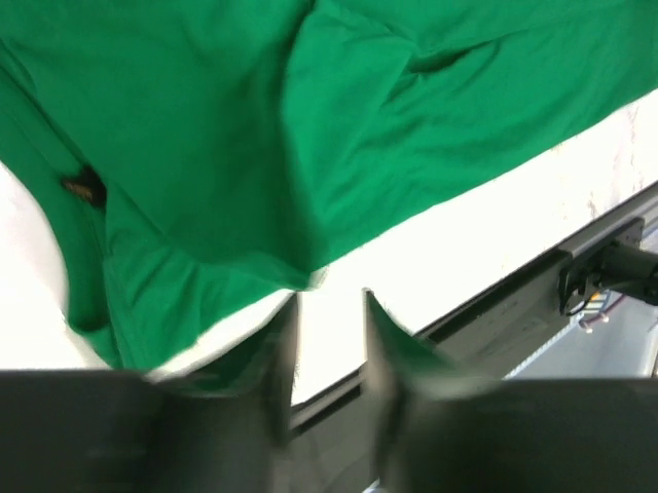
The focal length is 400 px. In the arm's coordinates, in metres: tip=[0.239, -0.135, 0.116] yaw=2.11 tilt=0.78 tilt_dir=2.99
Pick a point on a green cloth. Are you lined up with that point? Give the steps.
Green cloth: pixel (259, 136)
Spot straight below the gripper: (238, 236)
Error right in the image: about 0.016 m
Error up in the image: about 0.054 m
Image right, in the arm's axes = (cos(yaw), sin(yaw)) = (cos(2.11), sin(2.11)) = (-0.513, 0.858)
Image up, in the arm's axes = (-sin(yaw), cos(yaw)) = (-0.858, -0.513)
Move = error right * image right + error up * image up = 0.016 * (-0.513, 0.858) + 0.054 * (-0.858, -0.513) = (-0.055, -0.014) m
New position = tip + move = (0.239, -0.135) + (-0.055, -0.014) = (0.184, -0.149) m
Distance to move = sqrt((-0.055)^2 + (-0.014)^2) = 0.057 m
Lined up (within 0.02 m)? 0.057 >= 0.02, so no
